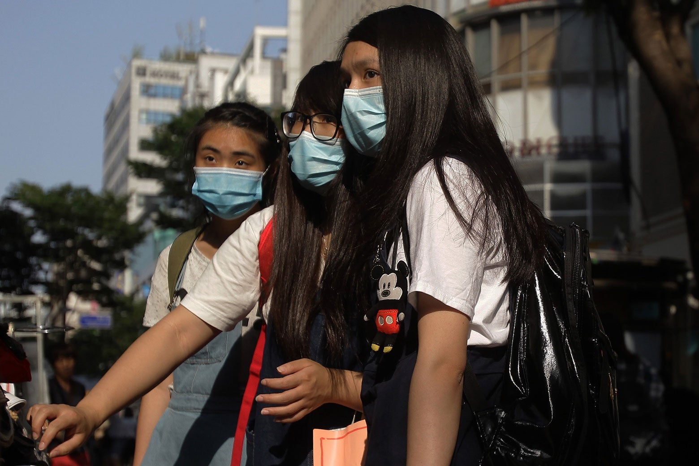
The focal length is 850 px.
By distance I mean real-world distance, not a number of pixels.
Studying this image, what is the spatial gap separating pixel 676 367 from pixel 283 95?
39385 millimetres

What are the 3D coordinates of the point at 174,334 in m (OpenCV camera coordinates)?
(-0.44, 0.26, 2.15)

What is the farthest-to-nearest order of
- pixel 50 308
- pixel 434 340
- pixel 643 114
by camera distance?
pixel 50 308 → pixel 643 114 → pixel 434 340

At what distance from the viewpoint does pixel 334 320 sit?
85.6 inches

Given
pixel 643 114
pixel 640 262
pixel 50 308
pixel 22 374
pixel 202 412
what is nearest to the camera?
pixel 22 374

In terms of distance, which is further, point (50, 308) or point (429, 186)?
point (50, 308)

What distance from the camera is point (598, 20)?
82.7 ft

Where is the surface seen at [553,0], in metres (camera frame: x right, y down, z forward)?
(6.11, -6.97, 25.53)

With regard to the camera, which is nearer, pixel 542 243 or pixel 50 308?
pixel 542 243

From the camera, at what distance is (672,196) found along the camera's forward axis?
18.4 meters

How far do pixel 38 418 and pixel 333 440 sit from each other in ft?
2.13

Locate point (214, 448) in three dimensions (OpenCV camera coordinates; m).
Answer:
(-0.43, 0.68, 2.69)

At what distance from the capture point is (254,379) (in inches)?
95.4

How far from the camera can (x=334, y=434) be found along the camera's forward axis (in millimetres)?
1971

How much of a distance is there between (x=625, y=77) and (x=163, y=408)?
23260 millimetres

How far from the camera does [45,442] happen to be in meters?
1.71

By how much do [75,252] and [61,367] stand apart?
2268 centimetres

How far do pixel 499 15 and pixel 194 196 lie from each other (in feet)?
78.0

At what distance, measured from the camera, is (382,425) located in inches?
71.8

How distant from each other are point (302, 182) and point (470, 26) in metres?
24.9

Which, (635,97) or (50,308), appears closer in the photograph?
(635,97)

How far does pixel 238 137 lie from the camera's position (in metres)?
3.21

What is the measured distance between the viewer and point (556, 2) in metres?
25.5
